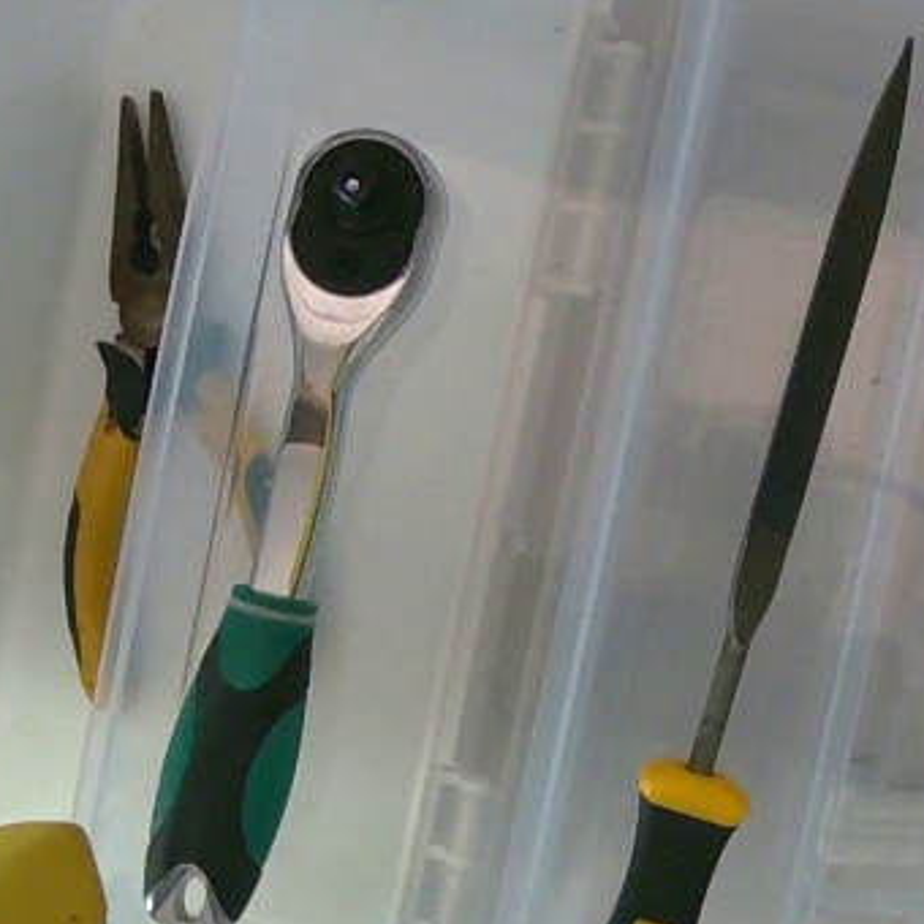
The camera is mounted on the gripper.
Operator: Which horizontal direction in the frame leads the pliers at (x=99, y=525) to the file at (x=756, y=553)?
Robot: Right
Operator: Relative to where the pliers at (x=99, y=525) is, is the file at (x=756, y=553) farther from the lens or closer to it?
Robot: Closer
